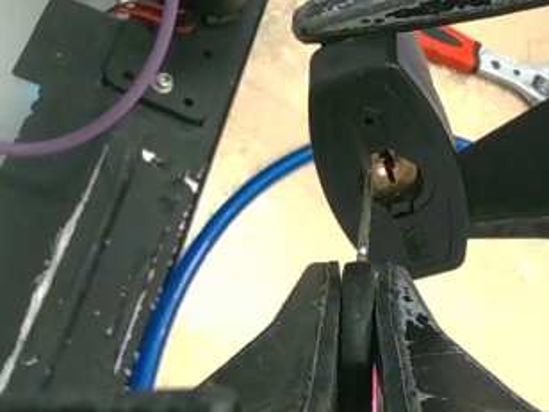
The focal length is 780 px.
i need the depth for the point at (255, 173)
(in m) The camera is 0.514 meters from the point at (255, 173).
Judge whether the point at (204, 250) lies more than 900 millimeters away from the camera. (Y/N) N.
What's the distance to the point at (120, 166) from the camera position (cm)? Close to 47.7 centimeters.
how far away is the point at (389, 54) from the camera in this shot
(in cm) Somewhere near 15.1 centimeters.
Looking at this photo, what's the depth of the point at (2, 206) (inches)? Close to 17.5 inches.
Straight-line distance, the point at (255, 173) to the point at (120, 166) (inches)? About 3.5 inches.
